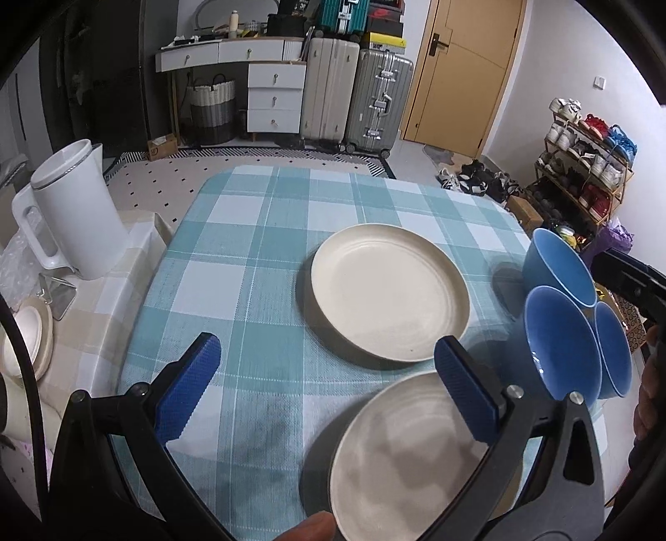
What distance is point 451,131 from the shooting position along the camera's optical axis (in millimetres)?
2256

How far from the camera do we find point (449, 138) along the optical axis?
231.9cm

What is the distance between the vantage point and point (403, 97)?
148.3 centimetres

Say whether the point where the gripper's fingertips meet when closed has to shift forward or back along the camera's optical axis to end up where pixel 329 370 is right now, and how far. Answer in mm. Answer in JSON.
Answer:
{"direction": "forward", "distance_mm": 130}

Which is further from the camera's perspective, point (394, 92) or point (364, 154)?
point (364, 154)

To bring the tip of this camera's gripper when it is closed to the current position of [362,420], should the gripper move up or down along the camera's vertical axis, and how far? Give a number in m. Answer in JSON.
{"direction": "down", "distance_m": 0.111}

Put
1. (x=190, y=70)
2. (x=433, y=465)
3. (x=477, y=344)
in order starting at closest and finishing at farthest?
(x=433, y=465), (x=477, y=344), (x=190, y=70)

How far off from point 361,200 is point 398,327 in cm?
27.6

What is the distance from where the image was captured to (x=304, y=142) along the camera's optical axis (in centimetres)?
178.7

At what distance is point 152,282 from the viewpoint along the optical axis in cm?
29.5

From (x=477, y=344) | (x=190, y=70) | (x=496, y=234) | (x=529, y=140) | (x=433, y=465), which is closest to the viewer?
(x=433, y=465)

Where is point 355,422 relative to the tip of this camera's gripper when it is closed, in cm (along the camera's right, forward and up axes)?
(2.5, 6.1, -10.9)

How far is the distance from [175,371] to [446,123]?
2.904 meters

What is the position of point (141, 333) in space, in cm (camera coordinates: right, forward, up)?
(-22.9, 24.2, -9.0)

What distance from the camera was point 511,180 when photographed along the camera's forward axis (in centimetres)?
184.5

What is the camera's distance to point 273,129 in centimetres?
169.7

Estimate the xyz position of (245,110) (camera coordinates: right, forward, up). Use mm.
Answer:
(-626, 1639, 1146)

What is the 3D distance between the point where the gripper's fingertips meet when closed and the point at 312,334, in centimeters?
16.7

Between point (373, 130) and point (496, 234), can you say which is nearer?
point (496, 234)

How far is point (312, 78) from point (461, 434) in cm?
187.7

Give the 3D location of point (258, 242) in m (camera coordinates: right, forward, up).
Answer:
(-0.104, 0.374, 0.027)

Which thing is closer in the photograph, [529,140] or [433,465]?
[433,465]

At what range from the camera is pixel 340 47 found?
122.8cm

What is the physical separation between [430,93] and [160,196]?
248.7 cm

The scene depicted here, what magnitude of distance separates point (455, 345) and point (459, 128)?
293.0 cm

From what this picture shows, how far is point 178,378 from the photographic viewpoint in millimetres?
71

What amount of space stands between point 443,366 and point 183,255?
0.361 metres
